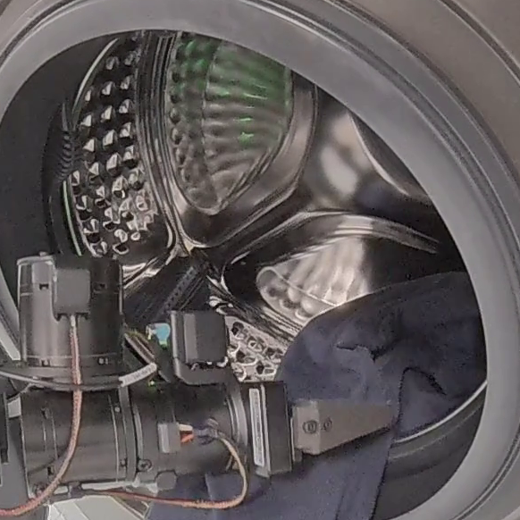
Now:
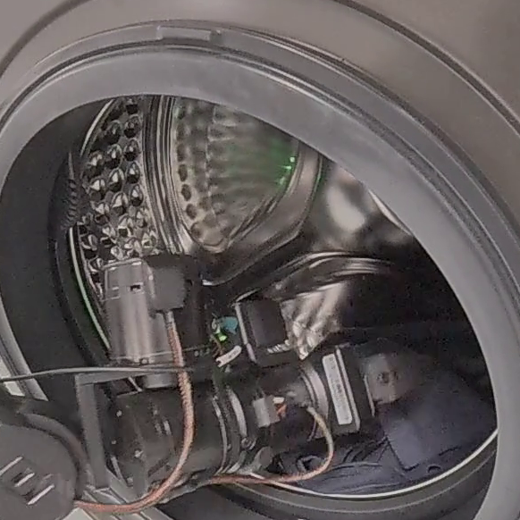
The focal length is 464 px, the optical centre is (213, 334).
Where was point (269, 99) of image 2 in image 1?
[257, 28]
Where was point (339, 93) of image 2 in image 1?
[327, 21]
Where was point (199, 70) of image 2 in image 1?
[189, 3]
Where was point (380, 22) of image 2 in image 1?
out of view
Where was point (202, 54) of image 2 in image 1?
out of view
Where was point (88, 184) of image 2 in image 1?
[81, 136]
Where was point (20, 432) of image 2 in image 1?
moved
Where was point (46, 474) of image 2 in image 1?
moved
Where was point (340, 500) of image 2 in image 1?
hidden
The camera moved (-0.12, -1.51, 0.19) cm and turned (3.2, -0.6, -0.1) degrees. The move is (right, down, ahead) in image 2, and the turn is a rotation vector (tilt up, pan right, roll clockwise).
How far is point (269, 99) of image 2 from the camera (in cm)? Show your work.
Match in image 1: (257, 28)
Lens distortion: too large to triangulate
Estimated depth ≈ 12.1 cm
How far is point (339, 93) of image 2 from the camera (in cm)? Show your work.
Match in image 1: (327, 21)
Lens distortion: too large to triangulate
Estimated depth ≈ 11.1 cm
